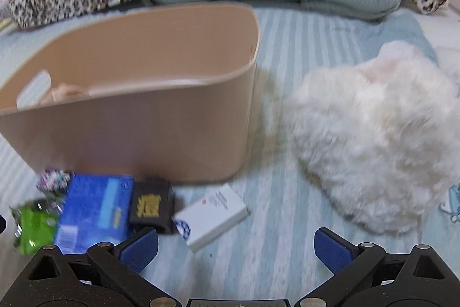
The tan plastic bin has a depth from the camera of 18 cm.
The pale blue striped quilt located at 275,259 has a depth from the camera of 20 cm.
The white box located at 212,216 has a depth from the camera of 21 cm.
The black box located at 152,206 has a depth from the camera of 20 cm.
The blue box located at 94,211 has a depth from the camera of 18 cm.
The green packet has a depth from the camera of 17 cm.
The longest side of the white box located at 212,216 is approximately 5 cm.
